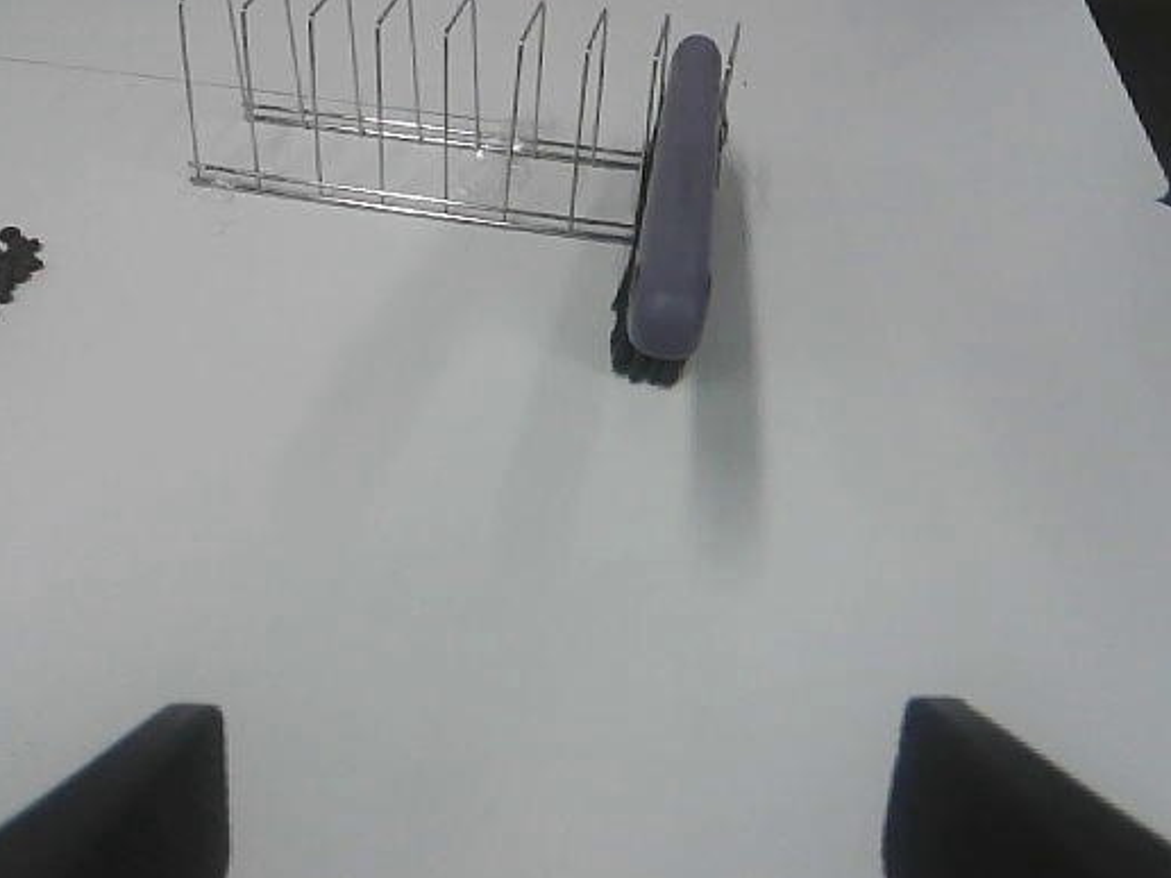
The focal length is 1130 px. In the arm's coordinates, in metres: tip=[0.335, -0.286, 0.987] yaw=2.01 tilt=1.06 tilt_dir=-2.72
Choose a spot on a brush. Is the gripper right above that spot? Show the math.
Brush: at (675, 196)
Spot straight below the gripper: below the image
Offset right in the image ≈ 0.062 m
Offset up in the image ≈ 0.331 m
Image right, in the arm's axes = (cos(yaw), sin(yaw)) = (cos(2.01), sin(2.01)) = (-0.425, 0.905)
Image up, in the arm's axes = (-sin(yaw), cos(yaw)) = (-0.905, -0.425)
Move = offset right * image right + offset up * image up = 0.062 * (-0.425, 0.905) + 0.331 * (-0.905, -0.425) = (-0.326, -0.085) m
New position = tip + move = (0.335, -0.286) + (-0.326, -0.085) = (0.009, -0.371) m
Distance to move = sqrt((-0.326)^2 + (-0.085)^2) = 0.337 m
Lined up (within 0.02 m)? 0.337 >= 0.02, so no
